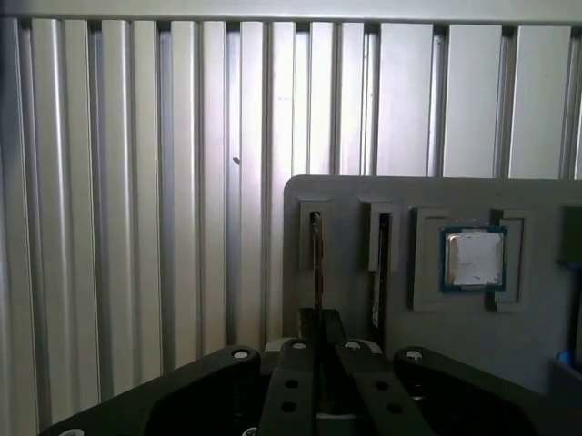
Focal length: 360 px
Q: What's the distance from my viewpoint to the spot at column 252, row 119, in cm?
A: I'd estimate 20.8 cm.
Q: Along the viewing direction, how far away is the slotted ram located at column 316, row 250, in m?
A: Maybe 0.191 m.
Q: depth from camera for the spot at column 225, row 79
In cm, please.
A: About 20.5 cm from the camera.
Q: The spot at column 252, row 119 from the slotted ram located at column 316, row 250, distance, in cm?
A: About 8.4 cm apart.
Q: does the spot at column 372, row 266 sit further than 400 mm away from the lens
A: No
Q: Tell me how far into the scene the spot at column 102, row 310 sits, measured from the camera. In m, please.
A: The camera is 0.219 m from the spot at column 102, row 310.
